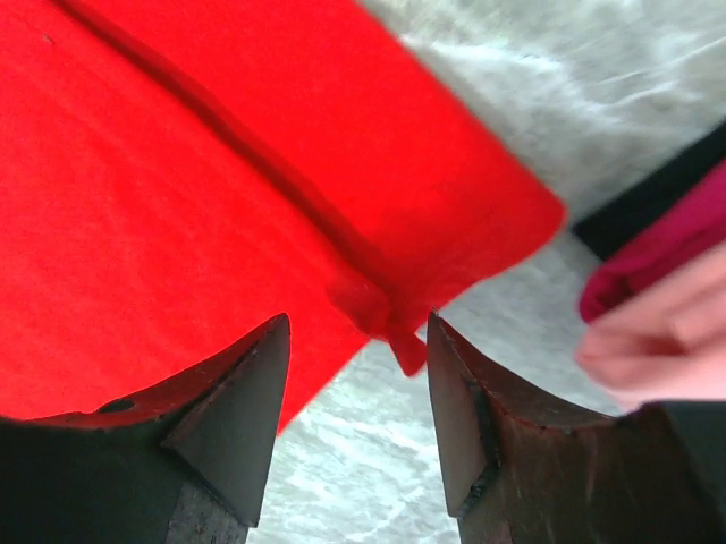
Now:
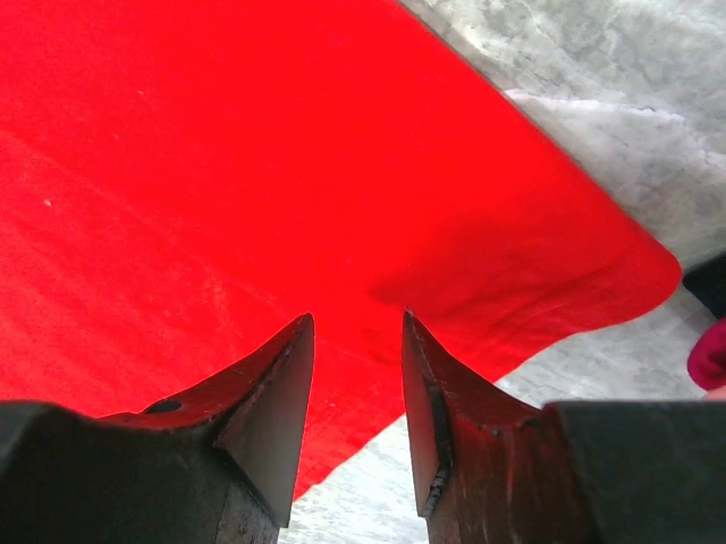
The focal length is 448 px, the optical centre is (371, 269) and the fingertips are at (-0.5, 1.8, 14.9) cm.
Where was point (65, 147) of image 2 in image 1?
out of view
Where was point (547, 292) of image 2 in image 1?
[453, 240]
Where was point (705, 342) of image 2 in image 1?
[592, 284]
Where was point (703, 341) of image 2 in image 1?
[591, 283]
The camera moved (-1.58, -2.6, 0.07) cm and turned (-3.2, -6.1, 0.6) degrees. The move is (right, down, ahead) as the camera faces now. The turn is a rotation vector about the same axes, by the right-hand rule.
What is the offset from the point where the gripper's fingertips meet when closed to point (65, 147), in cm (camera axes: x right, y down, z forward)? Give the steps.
Same point in image 1: out of view, so can't triangulate
Estimated depth ≈ 16.0 cm
Right of the camera ≈ -11.1 cm
Down from the camera ≈ -4.4 cm
Offset = (right, down, depth) − fingertips = (-11.1, -4.4, 16.0) − (-0.5, 1.8, 14.9) = (-10.6, -6.2, 1.1) cm
If I closed now, would that point be between the fingertips? no
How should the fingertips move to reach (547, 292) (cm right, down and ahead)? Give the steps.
Same point in image 1: (453, 240)
Lens distortion: small
Corrected for the turn = (453, 240) rotated by (3.2, 6.1, -0.6) degrees = (504, 213)
Parallax in y = 213 − 292 = -79 px
Pixels from centre = 213 − 269 = -56 px
Depth = (focal length × move down − pixels from centre × move ahead) ÷ parallax = (448 × (-2.6) − (-56) × 0.07) ÷ (-79) = (-1164.8 − (-3.92)) ÷ (-79) = -1160.88 ÷ (-79) = 14.7 cm
Right of the camera = (x − centre x) × depth ÷ focal length = (547 − 371) × 14.7 ÷ 448 = 5.8 cm
Down from the camera = (y − centre y) × depth ÷ focal length = (292 − 269) × 14.7 ÷ 448 = 0.8 cm
Offset = (right, down, depth) − fingertips = (5.8, 0.8, 14.7) − (-0.5, 1.8, 14.9) = (6.3, -1.0, -0.2) cm
If I closed now, would that point be between the fingertips? no
